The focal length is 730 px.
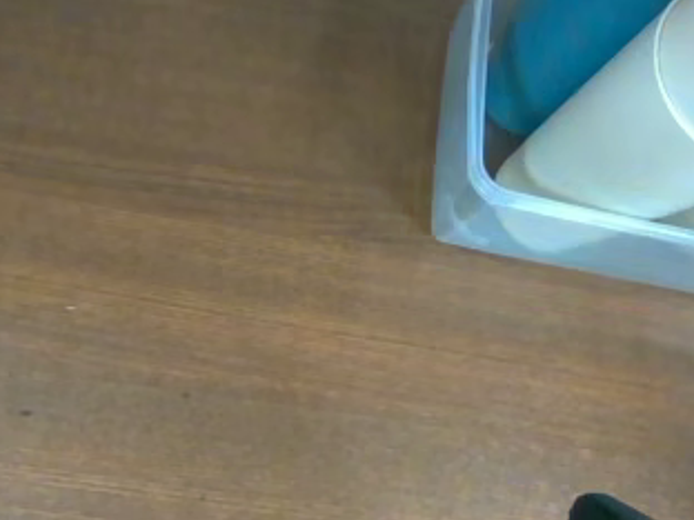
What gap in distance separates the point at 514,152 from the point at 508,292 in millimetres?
85

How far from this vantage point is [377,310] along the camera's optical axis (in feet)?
1.46

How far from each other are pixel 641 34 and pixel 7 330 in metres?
0.35

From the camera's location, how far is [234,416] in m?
0.41

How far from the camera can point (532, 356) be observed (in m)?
0.46

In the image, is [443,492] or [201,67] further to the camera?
[201,67]

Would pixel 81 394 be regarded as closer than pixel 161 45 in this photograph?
Yes

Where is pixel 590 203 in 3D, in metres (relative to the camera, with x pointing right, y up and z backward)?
(0.122, 0.029, -0.395)

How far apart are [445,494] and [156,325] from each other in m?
0.19

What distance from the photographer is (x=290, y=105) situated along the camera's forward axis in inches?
18.83

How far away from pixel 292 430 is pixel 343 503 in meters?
0.05

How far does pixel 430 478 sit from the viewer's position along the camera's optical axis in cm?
42.1

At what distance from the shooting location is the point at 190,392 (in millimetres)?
405

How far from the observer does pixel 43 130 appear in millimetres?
435

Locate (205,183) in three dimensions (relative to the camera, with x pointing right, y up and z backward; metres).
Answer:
(-0.089, 0.048, -0.447)

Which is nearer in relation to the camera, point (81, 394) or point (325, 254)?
point (81, 394)

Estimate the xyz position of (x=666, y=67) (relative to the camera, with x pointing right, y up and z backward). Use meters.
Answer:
(0.124, 0.076, -0.312)

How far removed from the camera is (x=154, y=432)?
39.3 centimetres

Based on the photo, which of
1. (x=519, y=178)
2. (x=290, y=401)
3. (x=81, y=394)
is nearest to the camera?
(x=81, y=394)

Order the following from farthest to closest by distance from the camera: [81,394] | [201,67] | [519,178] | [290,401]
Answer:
[201,67] → [519,178] → [290,401] → [81,394]

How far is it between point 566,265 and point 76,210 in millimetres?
303

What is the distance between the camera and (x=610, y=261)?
455 millimetres

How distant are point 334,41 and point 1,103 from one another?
22.6cm
